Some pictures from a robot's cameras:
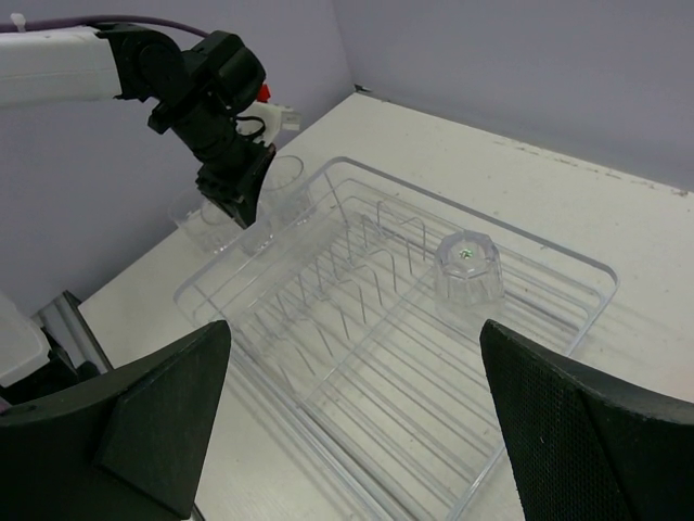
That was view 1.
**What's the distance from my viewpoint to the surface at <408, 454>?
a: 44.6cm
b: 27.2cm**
a

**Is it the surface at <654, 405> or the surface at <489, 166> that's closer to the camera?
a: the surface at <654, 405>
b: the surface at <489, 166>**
a

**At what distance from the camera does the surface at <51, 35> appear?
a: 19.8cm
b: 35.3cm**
b

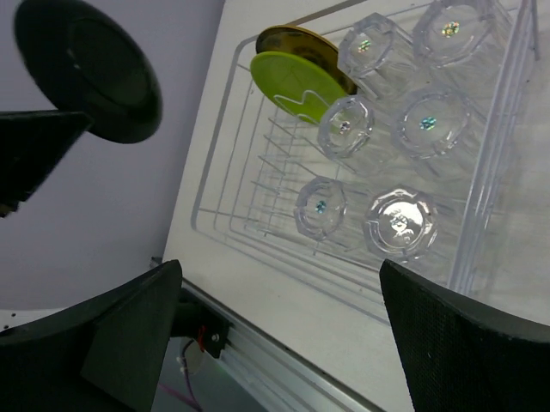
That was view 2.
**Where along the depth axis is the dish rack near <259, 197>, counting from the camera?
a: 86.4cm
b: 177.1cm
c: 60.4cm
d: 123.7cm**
c

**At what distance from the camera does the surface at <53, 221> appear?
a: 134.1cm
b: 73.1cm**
b

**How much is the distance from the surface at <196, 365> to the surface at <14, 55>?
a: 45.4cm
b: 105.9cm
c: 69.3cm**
c

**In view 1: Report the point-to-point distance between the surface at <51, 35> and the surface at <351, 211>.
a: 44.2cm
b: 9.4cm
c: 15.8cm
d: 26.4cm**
a

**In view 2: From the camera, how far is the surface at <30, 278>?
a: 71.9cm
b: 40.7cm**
a

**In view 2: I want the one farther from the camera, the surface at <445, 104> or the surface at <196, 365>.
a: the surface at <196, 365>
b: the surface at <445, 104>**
a

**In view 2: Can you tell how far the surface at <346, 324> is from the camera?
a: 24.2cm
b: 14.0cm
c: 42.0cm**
c

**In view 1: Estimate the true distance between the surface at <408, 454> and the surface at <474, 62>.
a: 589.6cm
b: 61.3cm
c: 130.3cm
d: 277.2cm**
b

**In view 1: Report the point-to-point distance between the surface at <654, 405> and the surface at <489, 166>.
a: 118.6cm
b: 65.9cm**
b

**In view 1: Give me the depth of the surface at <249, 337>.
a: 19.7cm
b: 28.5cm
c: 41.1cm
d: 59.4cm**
d

